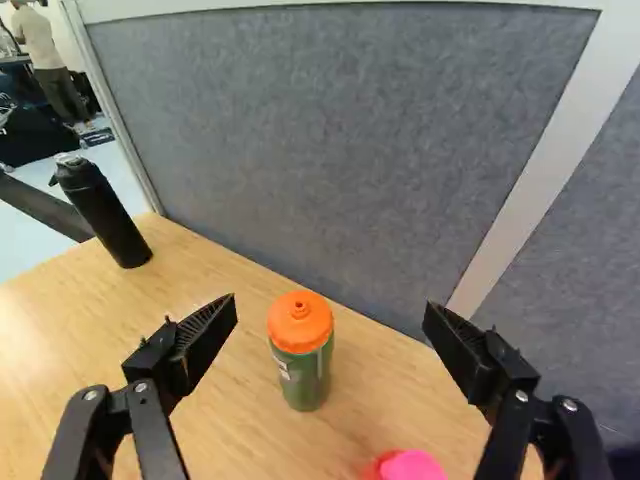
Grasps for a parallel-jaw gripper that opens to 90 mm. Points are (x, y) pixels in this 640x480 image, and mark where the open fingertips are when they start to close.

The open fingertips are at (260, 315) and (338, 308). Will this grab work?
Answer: Yes

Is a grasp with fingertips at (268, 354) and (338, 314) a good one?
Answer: Yes

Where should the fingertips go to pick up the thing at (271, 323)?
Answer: [[258, 329], [341, 320]]

